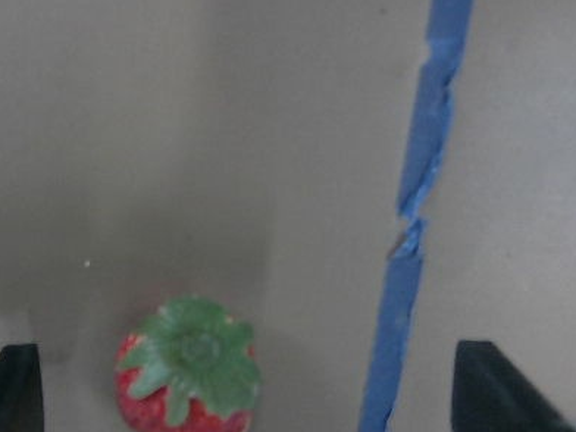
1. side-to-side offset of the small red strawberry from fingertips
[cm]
1.3 centimeters left
